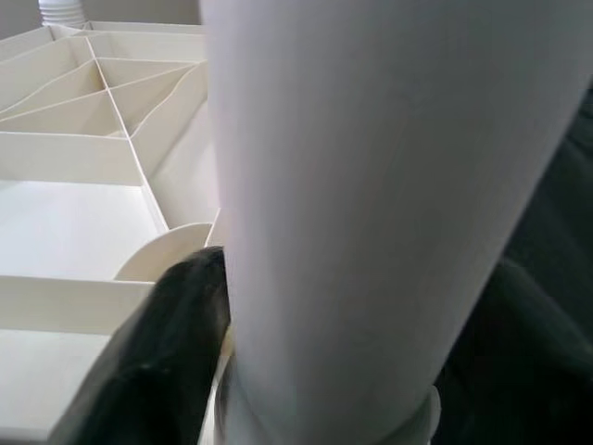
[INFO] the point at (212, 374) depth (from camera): 6 centimetres
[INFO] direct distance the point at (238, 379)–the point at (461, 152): 5 centimetres
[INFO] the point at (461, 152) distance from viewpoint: 5 centimetres
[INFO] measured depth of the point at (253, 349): 6 centimetres
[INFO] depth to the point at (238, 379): 7 centimetres
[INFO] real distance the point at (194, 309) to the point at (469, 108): 5 centimetres
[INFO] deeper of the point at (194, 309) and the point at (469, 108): the point at (194, 309)
